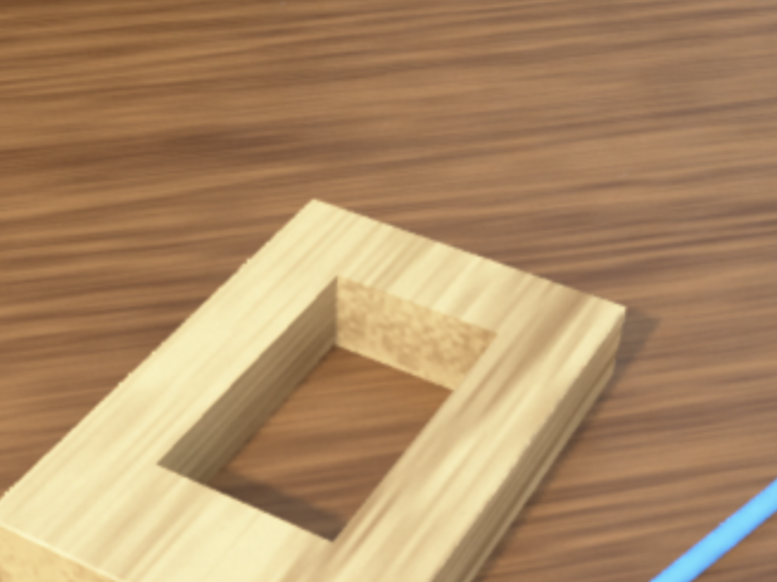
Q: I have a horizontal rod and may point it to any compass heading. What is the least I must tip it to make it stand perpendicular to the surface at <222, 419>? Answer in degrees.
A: 0
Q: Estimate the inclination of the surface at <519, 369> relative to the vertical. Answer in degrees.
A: 90
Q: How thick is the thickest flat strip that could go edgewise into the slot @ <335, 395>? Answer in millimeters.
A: 41
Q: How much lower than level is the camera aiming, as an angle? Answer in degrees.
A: 37
